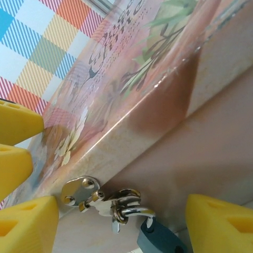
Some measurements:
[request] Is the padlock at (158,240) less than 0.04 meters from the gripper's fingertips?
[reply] Yes
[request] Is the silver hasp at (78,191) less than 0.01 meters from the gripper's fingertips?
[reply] No
